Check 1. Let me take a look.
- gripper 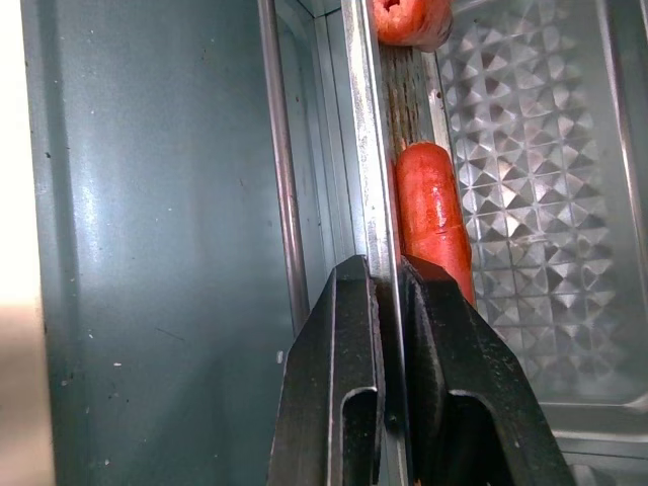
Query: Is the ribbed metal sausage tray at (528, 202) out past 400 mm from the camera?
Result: No.
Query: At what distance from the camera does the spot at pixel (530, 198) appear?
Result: 225 mm.
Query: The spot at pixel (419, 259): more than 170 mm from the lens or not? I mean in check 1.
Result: No.
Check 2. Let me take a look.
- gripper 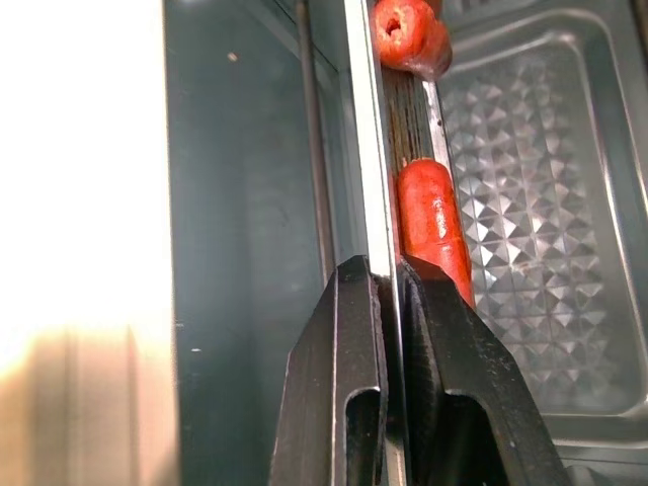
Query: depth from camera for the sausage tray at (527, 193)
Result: 265 mm.
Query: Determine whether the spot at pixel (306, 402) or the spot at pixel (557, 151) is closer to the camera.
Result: The spot at pixel (306, 402).
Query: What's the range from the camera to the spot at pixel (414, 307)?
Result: 72 mm.
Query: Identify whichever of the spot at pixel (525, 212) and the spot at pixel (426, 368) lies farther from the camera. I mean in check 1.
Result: The spot at pixel (525, 212).
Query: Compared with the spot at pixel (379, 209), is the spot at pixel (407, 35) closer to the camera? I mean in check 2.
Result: No.
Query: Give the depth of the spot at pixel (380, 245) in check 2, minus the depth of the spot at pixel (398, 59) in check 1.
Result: -52 mm.
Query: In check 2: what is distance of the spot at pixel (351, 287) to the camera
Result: 76 mm.
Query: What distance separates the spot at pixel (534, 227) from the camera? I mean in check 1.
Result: 224 mm.
